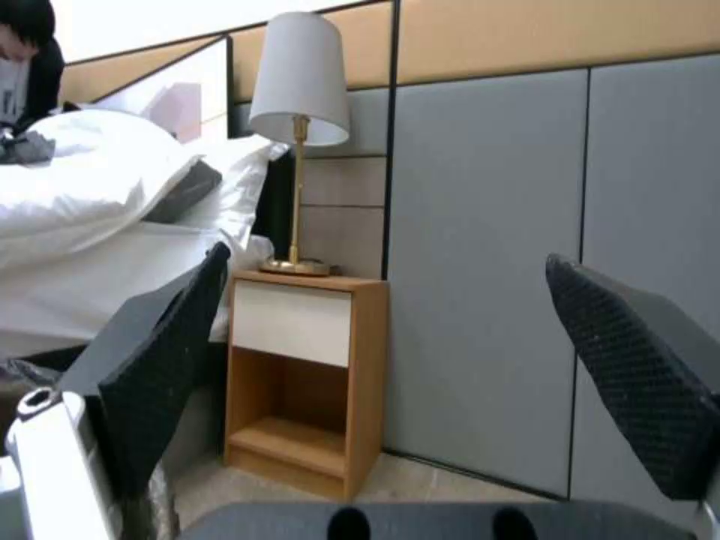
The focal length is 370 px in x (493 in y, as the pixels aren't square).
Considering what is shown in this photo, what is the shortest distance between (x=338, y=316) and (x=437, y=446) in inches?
19.98

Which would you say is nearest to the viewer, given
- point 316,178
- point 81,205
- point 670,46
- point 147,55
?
point 81,205

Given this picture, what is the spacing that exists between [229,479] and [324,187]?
0.747 meters

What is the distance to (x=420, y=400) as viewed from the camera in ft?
3.871

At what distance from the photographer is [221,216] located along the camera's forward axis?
111.2 centimetres

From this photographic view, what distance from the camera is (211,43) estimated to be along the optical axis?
4.567 ft

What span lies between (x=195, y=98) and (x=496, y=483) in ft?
4.877

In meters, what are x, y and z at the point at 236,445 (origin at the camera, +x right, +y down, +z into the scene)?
(-0.366, 0.382, 1.056)

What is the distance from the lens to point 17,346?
604mm

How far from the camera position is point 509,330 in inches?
42.46

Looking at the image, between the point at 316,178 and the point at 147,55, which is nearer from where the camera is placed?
the point at 316,178

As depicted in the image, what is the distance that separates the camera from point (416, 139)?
45.82 inches

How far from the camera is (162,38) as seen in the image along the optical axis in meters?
1.627

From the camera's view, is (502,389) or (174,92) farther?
(174,92)

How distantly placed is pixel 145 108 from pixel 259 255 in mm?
841

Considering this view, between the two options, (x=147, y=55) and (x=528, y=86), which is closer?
(x=528, y=86)

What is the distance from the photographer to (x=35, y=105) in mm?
1621

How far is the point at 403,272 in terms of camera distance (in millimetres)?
1194

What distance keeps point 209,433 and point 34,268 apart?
1.992ft

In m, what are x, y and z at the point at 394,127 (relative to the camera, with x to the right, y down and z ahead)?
(0.103, -0.346, 1.189)

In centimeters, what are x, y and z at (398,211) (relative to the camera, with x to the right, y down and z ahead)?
(11.7, -14.2, 119.4)

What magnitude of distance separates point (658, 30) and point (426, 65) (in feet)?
1.962

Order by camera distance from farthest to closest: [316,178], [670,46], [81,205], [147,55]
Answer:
[147,55] > [316,178] > [670,46] > [81,205]
